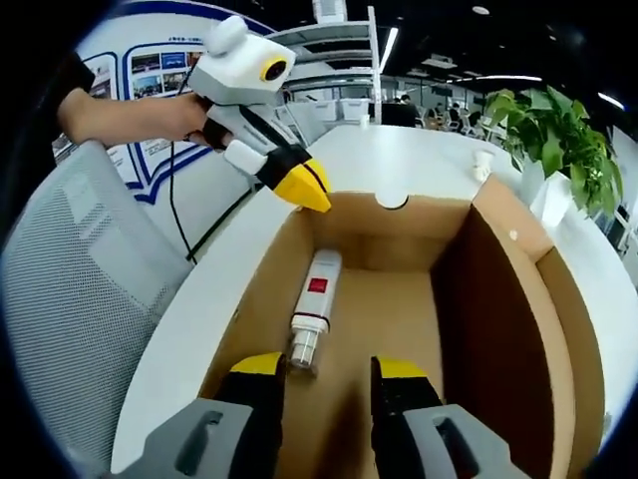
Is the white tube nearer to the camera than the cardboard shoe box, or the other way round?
The cardboard shoe box.
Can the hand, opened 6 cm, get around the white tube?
Yep.
